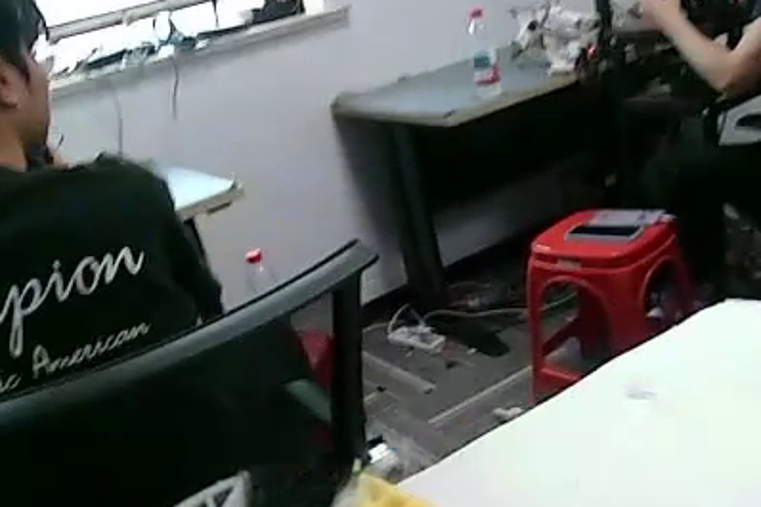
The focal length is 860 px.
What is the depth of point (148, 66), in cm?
213.8
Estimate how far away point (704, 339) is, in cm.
80.2
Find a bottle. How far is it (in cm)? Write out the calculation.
Pixel: (486, 75)
Opposite edges: (480, 8), (488, 95)
Size in the image = √((488 - 480)² + (95 - 8)²) = 87 px
True size ≈ 21.7 cm
Distance = focal length · true size / size in the image = 860 · 21.7 / 87 = 214.5 cm
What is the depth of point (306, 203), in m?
2.437
